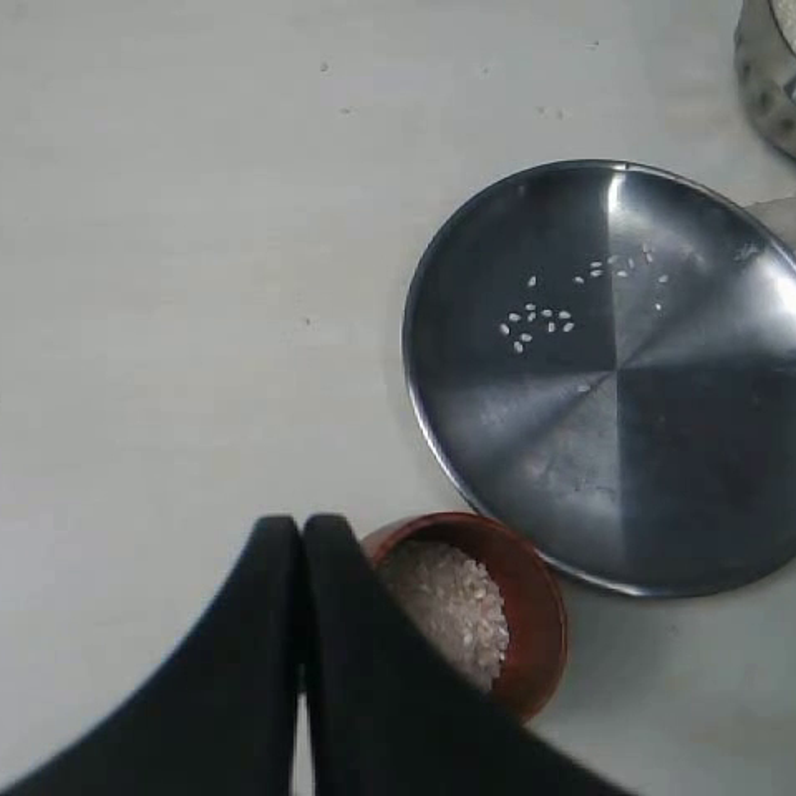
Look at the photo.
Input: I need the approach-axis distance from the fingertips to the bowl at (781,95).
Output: Something like 0.302 meters.
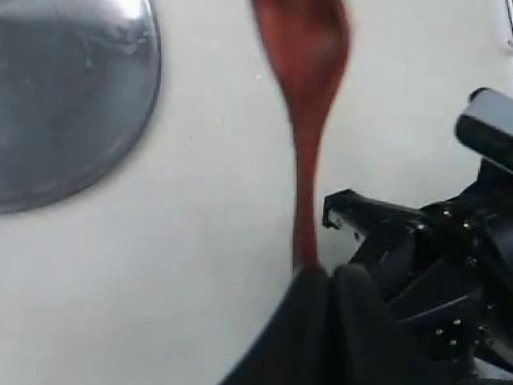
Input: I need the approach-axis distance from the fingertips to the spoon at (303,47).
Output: Something like 0.414 meters.
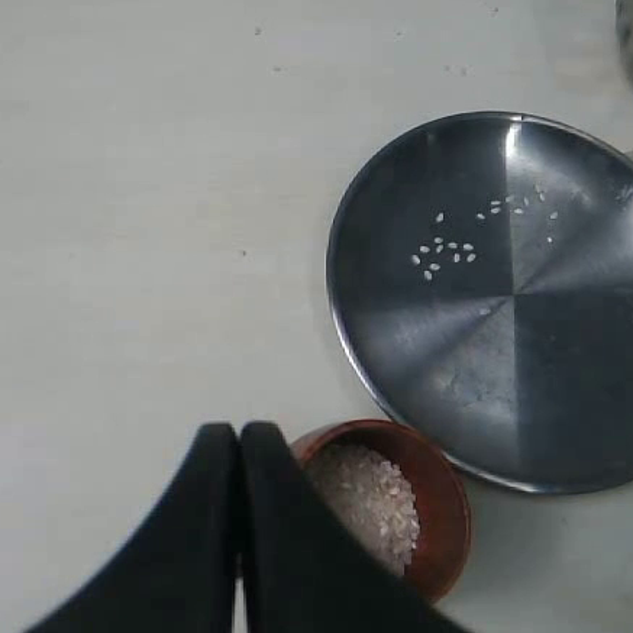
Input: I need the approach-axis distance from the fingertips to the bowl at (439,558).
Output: Something like 0.122 meters.
